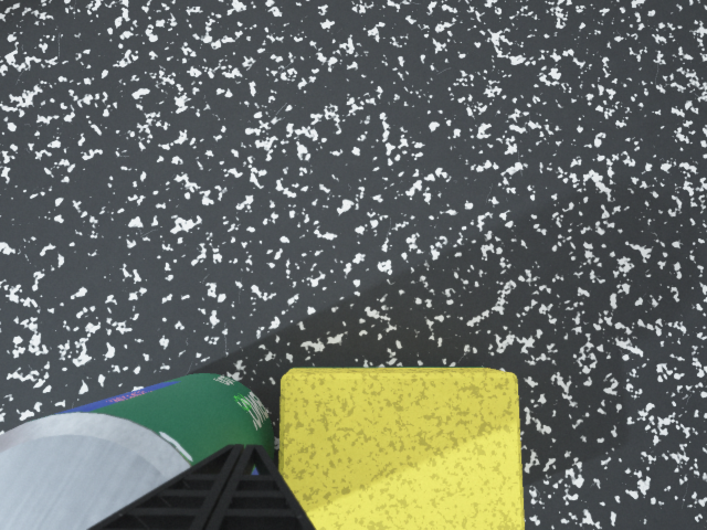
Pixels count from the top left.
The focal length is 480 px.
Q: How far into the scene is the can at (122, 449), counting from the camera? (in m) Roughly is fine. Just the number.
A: 0.11
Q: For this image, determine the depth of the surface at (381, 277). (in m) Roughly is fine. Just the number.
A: 0.24
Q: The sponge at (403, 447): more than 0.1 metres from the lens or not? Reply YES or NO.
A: YES
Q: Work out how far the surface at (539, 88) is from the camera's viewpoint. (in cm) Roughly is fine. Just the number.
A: 26
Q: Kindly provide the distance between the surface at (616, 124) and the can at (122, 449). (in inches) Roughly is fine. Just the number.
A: 11
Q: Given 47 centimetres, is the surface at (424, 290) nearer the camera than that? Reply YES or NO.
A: YES
